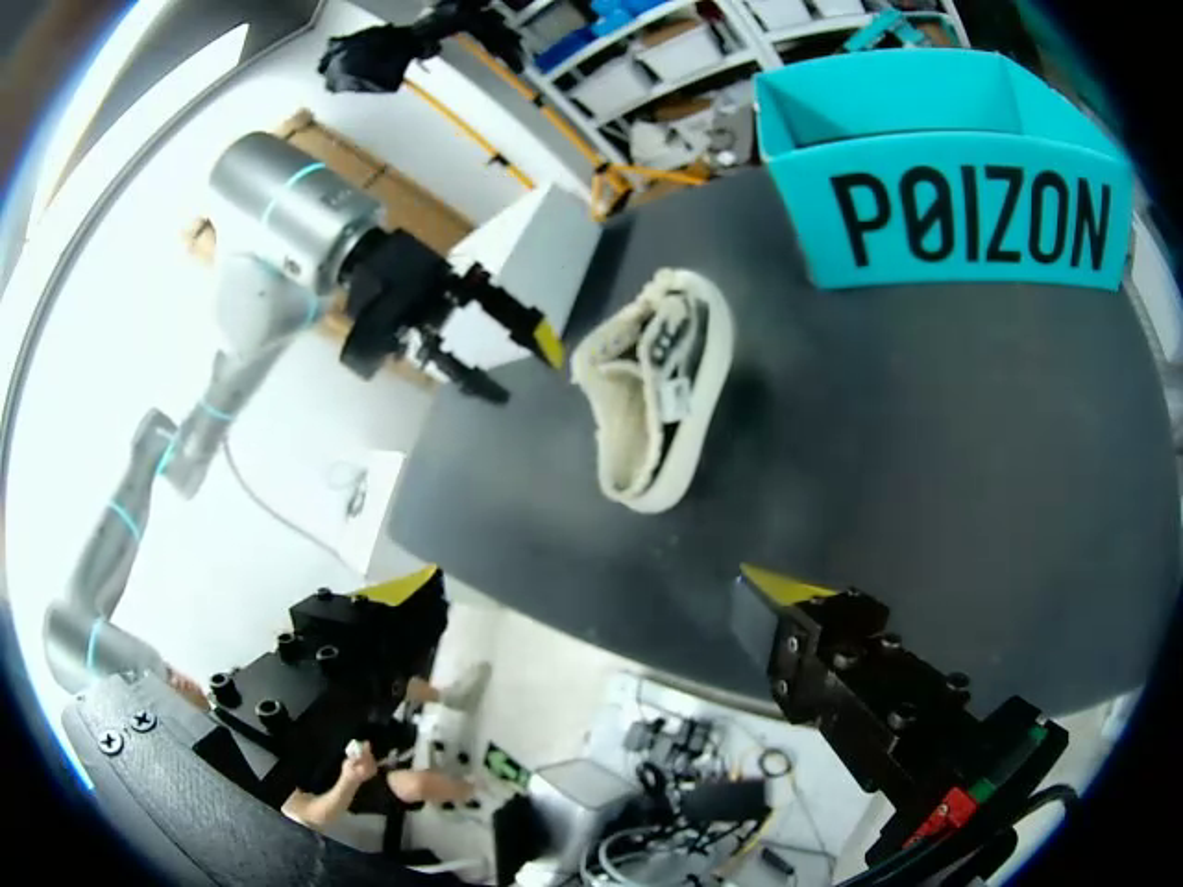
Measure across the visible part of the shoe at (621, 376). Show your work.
Actual span ≈ 14.1 cm
Opposite edges: (569, 359), (715, 408)
Span in the image = sqrt((715 - 569)^2 + (408 - 359)^2) = 154 px
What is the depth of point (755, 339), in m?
0.358
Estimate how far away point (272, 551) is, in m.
1.117
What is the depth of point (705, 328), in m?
0.352
